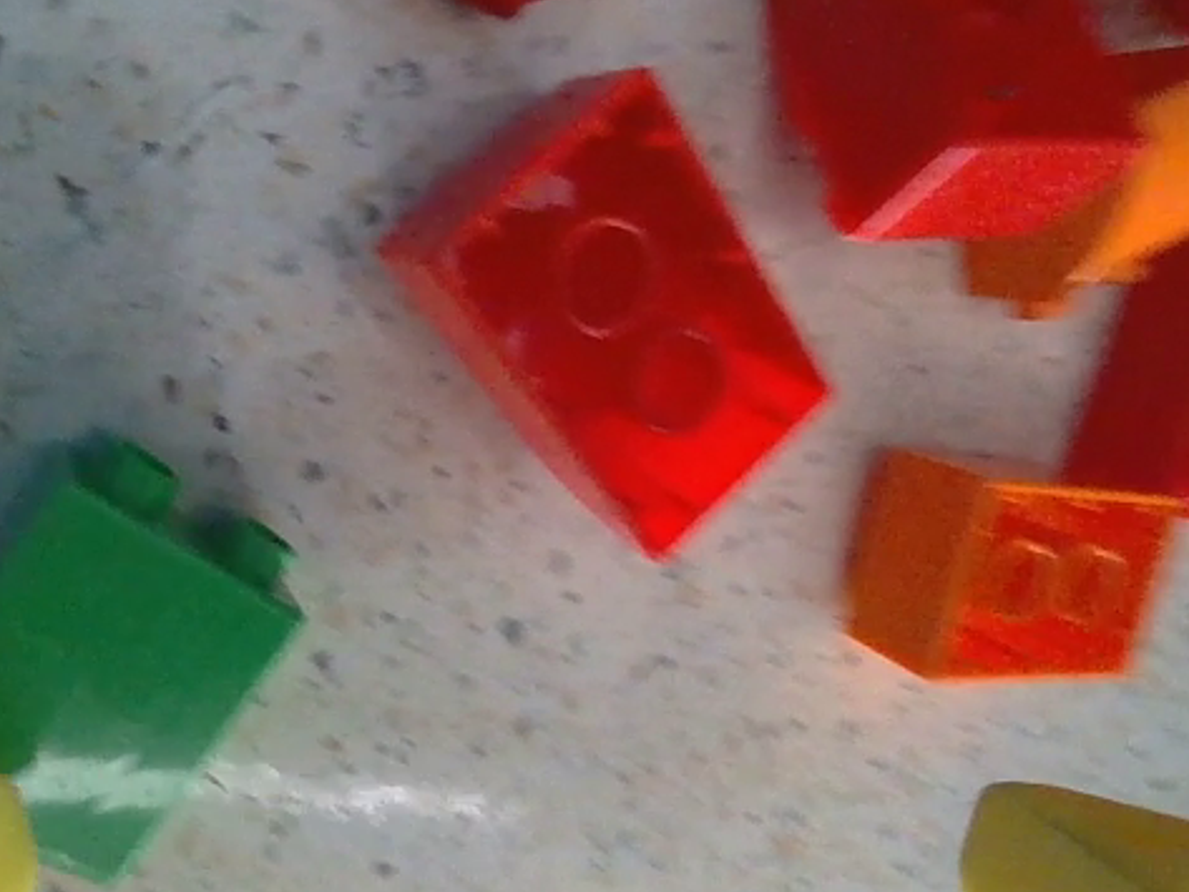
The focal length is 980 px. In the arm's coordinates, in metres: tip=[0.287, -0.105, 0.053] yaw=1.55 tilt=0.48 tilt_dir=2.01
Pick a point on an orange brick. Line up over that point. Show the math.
Orange brick: at (1004, 571)
Going straight down, the gripper lands at: (357, 648)
Offset right in the picture: about 0.095 m
Offset up in the picture: about 0.004 m
Picture right, in the arm's axes = (cos(yaw), sin(yaw)) = (cos(1.55), sin(1.55)) = (0.021, 1.000)
Picture up, in the arm's axes = (-sin(yaw), cos(yaw)) = (-1.000, 0.021)
Move = offset right * picture right + offset up * picture up = 0.095 * (0.021, 1.000) + 0.004 * (-1.000, 0.021) = (-0.002, 0.095) m
Target = tip + move = (0.287, -0.105) + (-0.002, 0.095) = (0.285, -0.010) m
Distance to move = sqrt((-0.002)^2 + 0.095^2) = 0.095 m
Already lined up (within 0.02 m)? 0.095 >= 0.02, so no
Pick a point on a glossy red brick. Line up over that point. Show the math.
Glossy red brick: at (607, 310)
Going straight down, the gripper lands at: (357, 648)
Offset right in the picture: about 0.023 m
Offset up in the picture: about 0.046 m
Picture right, in the arm's axes = (cos(yaw), sin(yaw)) = (cos(1.55), sin(1.55)) = (0.021, 1.000)
Picture up, in the arm's axes = (-sin(yaw), cos(yaw)) = (-1.000, 0.021)
Move = offset right * picture right + offset up * picture up = 0.023 * (0.021, 1.000) + 0.046 * (-1.000, 0.021) = (-0.046, 0.024) m
Target = tip + move = (0.287, -0.105) + (-0.046, 0.024) = (0.241, -0.081) m
Distance to move = sqrt((-0.046)^2 + 0.024^2) = 0.052 m
Already lined up (within 0.02 m)? 0.052 >= 0.02, so no
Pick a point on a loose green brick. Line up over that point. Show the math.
Loose green brick: at (79, 674)
Going straight down, the gripper lands at: (357, 648)
Offset right in the picture: about -0.035 m
Offset up in the picture: about 0.010 m (measured parallel to the ground, though from here the point appears below the landing spot)
Picture right, in the arm's axes = (cos(yaw), sin(yaw)) = (cos(1.55), sin(1.55)) = (0.021, 1.000)
Picture up, in the arm's axes = (-sin(yaw), cos(yaw)) = (-1.000, 0.021)
Move = offset right * picture right + offset up * picture up = -0.035 * (0.021, 1.000) + 0.010 * (-1.000, 0.021) = (-0.011, -0.035) m
Target = tip + move = (0.287, -0.105) + (-0.011, -0.035) = (0.276, -0.140) m
Distance to move = sqrt((-0.011)^2 + (-0.035)^2) = 0.037 m
Already lined up (within 0.02 m)? 0.037 >= 0.02, so no
